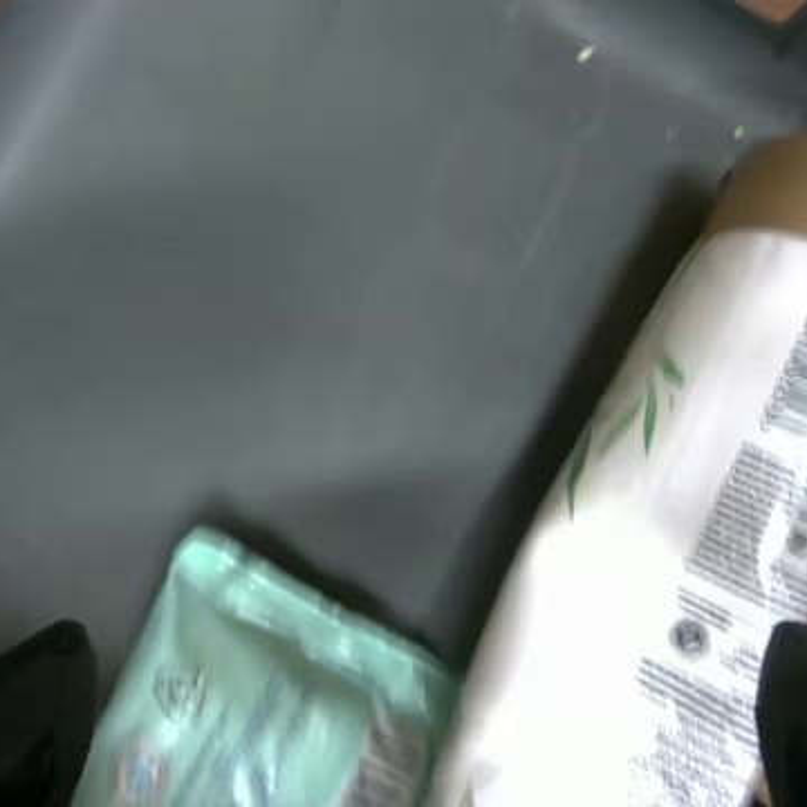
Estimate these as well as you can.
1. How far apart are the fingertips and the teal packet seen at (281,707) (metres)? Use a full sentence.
The straight-line distance between the gripper tips and the teal packet seen at (281,707) is 0.075 m.
